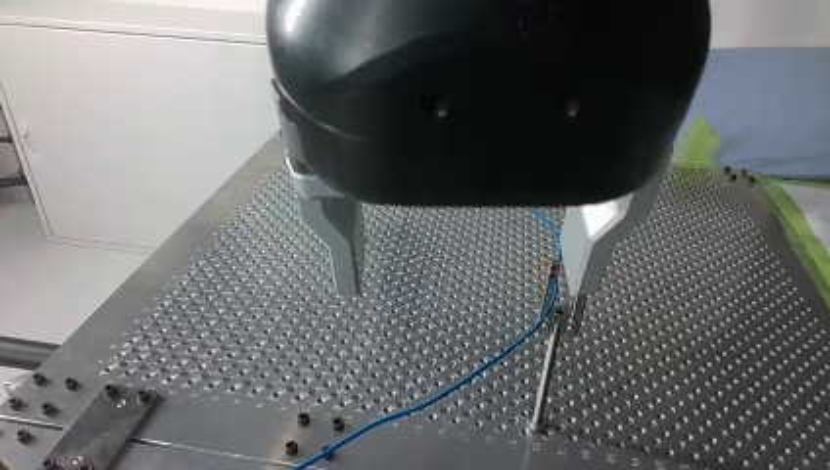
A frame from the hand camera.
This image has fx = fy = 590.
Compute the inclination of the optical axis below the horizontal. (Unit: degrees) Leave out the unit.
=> 31
